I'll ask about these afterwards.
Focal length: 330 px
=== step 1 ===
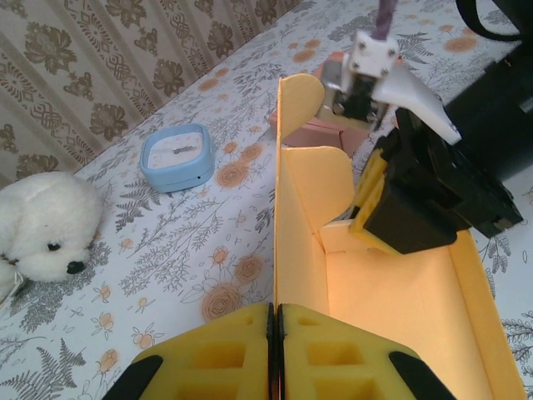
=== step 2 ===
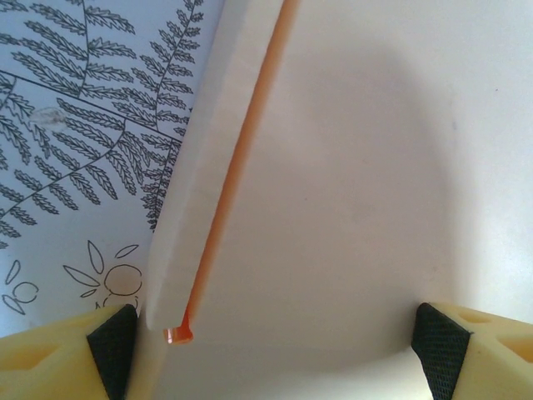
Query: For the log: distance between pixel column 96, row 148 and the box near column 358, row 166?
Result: 0.074 m
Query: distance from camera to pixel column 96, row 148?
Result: 0.087 m
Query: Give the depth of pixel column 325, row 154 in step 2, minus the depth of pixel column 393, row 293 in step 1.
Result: -0.150 m
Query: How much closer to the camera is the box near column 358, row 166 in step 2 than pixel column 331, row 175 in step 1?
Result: 0.092 m
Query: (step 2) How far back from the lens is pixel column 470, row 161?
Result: 0.112 m
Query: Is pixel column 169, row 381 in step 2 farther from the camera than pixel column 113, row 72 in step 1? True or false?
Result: false
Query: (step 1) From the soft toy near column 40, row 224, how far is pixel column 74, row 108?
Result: 0.281 m
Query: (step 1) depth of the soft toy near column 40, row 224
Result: 0.334 m
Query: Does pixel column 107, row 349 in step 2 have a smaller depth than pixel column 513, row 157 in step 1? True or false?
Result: true
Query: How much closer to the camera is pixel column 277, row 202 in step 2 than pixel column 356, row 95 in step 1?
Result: 0.075 m
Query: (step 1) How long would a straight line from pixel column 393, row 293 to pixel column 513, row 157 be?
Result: 0.124 m
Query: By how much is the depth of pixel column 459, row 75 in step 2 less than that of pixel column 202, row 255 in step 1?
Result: 0.241 m
